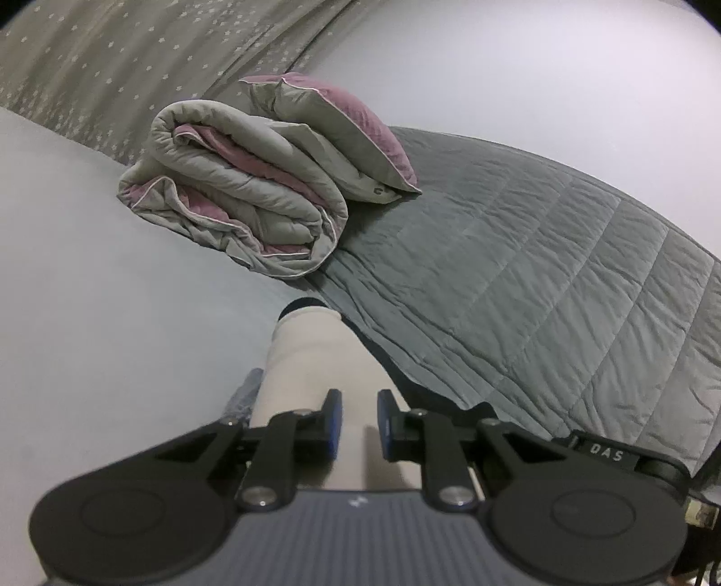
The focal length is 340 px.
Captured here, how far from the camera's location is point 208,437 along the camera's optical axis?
0.09m

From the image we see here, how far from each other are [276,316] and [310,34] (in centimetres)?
205.5

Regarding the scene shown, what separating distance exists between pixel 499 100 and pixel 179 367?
1.17 meters

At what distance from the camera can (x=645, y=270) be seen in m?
0.49

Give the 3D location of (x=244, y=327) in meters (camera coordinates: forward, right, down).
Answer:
(0.382, -0.130, 0.008)

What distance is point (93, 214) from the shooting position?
1.162ft

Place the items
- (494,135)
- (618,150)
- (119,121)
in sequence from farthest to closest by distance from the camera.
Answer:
(119,121) → (494,135) → (618,150)

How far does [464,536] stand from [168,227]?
62.1 centimetres

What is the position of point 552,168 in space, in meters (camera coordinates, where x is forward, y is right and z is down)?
(0.676, 0.483, -0.374)

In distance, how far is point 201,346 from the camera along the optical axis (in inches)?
11.08

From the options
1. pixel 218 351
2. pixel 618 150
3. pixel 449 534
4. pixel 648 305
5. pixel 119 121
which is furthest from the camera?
pixel 119 121

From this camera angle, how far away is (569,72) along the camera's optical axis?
741mm

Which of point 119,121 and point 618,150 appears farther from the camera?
point 119,121

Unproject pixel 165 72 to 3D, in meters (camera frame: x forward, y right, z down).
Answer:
(1.234, -1.013, -1.318)

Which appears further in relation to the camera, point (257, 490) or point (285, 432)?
point (285, 432)

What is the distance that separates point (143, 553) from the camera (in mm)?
38

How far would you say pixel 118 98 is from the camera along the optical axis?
1.16 m

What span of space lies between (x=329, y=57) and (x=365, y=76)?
0.59 m

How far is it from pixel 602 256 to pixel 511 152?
0.39m

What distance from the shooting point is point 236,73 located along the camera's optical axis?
4.896 feet

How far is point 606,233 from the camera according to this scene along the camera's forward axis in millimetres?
553

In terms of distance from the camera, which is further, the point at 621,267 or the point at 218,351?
the point at 621,267

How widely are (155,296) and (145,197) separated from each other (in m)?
0.31
